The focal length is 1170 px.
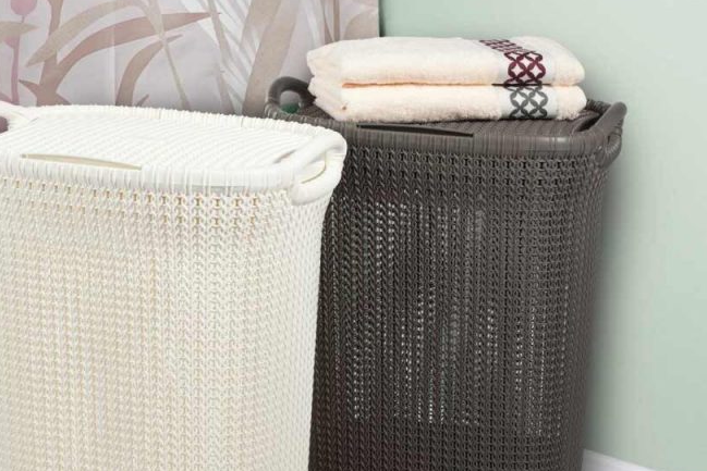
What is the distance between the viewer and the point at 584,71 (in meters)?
1.41

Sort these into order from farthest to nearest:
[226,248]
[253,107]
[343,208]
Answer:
[253,107], [343,208], [226,248]

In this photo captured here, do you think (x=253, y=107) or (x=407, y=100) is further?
(x=253, y=107)

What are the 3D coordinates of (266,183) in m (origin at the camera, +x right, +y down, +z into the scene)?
(-0.07, -0.04, 1.01)

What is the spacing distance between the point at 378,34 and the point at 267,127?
46cm

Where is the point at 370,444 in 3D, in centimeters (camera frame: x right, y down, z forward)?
(2, 24, 131)

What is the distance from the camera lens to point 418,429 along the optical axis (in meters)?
1.29

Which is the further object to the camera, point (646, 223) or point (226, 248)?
point (646, 223)

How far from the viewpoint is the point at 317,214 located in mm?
1119

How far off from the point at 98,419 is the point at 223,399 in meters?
0.12

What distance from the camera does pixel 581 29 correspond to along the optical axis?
4.74 feet

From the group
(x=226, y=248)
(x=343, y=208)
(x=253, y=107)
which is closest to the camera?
(x=226, y=248)

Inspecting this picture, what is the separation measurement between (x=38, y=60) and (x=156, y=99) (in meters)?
0.15

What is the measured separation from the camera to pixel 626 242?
146 centimetres

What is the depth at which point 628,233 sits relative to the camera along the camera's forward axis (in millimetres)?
1453

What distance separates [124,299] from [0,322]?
137 mm

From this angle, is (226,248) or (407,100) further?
(407,100)

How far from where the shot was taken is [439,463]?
1293 millimetres

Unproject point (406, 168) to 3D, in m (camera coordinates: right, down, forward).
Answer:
(0.06, -0.07, 1.21)

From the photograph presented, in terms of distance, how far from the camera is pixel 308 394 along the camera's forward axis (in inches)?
46.7

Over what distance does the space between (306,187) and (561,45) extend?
1.63 ft

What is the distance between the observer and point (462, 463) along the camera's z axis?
4.22 feet

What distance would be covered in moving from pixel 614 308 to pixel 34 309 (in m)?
0.75
